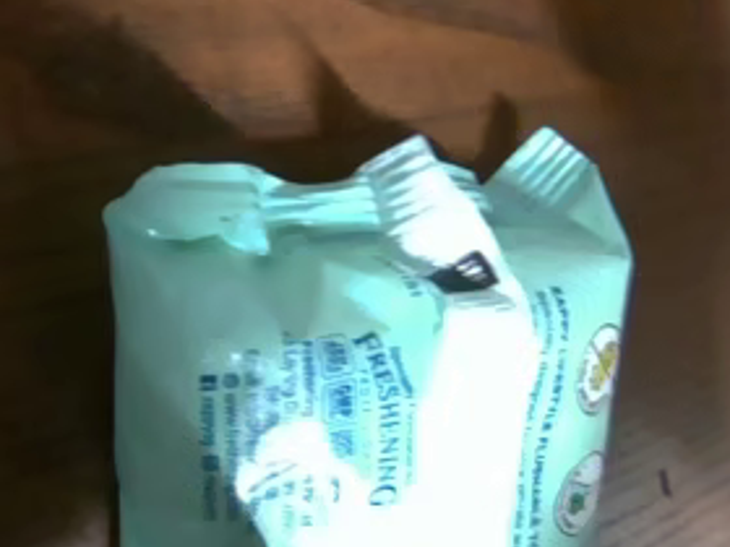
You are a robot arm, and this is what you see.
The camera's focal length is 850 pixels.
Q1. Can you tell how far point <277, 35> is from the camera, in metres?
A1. 0.115 metres.

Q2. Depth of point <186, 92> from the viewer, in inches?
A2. 4.2 inches.

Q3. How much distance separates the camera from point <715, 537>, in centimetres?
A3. 20.9 centimetres.

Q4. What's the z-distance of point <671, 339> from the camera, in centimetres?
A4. 18.7 centimetres.

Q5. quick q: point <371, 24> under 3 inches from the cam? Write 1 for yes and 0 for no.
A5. 0

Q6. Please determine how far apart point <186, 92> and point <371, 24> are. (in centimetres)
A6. 3.3 centimetres.

